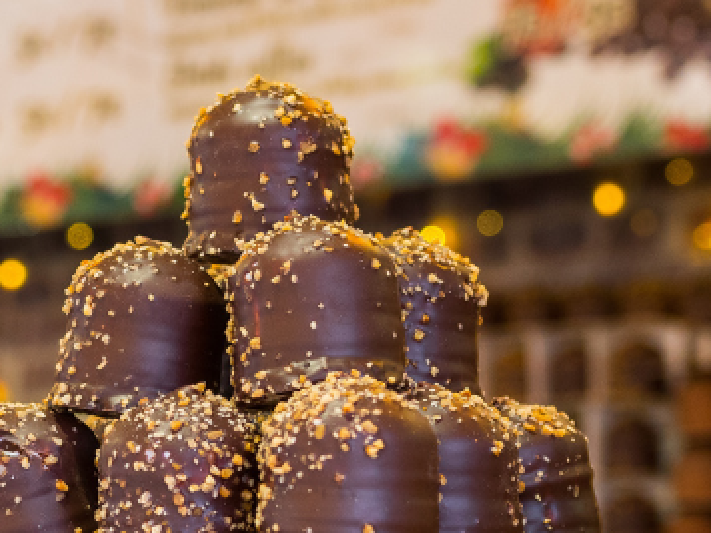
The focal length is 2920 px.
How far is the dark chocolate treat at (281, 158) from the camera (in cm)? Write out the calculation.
Edge pixels: (235, 89), (235, 259)
Actual size ≈ 5.2 cm
Size in the image = 259 - 89 = 170 px
Depth = focal length · actual size / size in the image = 2920 · 5.2 / 170 = 89.3 cm
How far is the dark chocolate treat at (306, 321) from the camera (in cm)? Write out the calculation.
Edge pixels: (296, 215), (295, 390)
Actual size ≈ 5.0 cm
Size in the image = √((296 - 295)² + (390 - 215)²) = 175 px
Depth = focal length · actual size / size in the image = 2920 · 5.0 / 175 = 83.4 cm
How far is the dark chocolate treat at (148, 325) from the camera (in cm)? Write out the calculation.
Edge pixels: (138, 235), (138, 402)
Actual size ≈ 5.0 cm
Size in the image = 402 - 235 = 167 px
Depth = focal length · actual size / size in the image = 2920 · 5.0 / 167 = 87.4 cm
